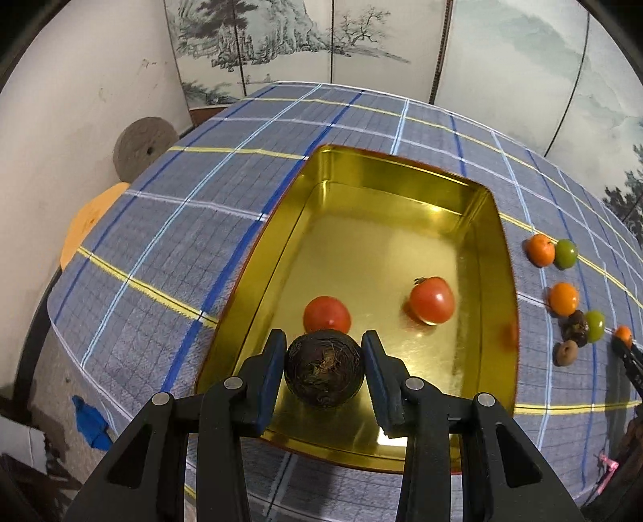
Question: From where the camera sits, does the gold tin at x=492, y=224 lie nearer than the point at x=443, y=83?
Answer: yes

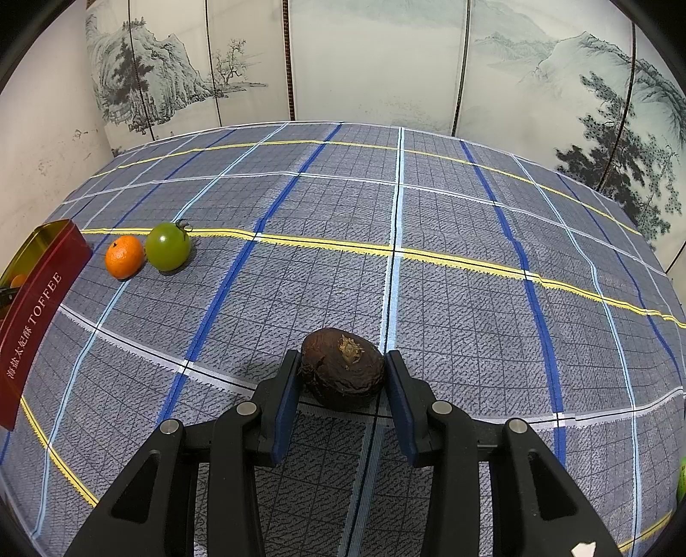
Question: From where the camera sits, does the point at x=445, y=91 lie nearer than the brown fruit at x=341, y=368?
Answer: no

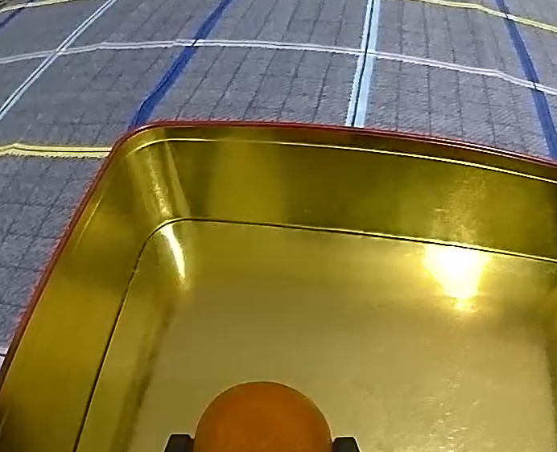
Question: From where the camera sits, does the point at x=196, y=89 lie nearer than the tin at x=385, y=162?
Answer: no

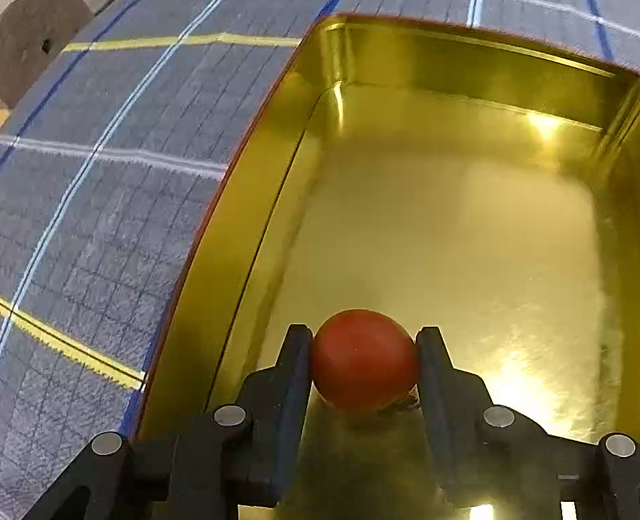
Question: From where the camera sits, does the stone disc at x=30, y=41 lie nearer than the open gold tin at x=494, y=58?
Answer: no

